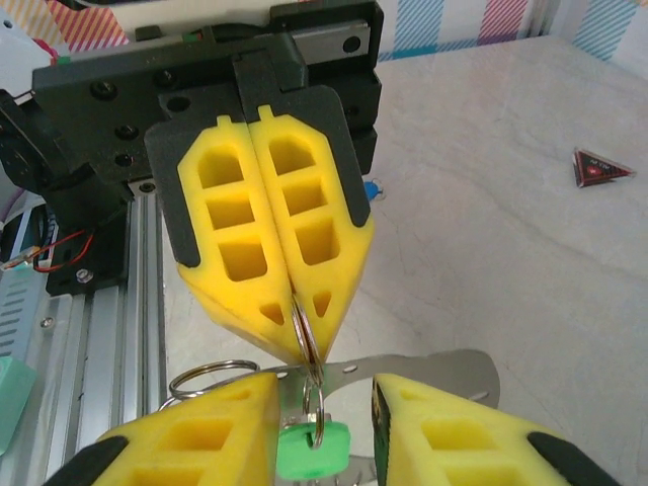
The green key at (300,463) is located 0.027m from the end effector's fingertips.
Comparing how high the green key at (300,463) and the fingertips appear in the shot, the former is lower.
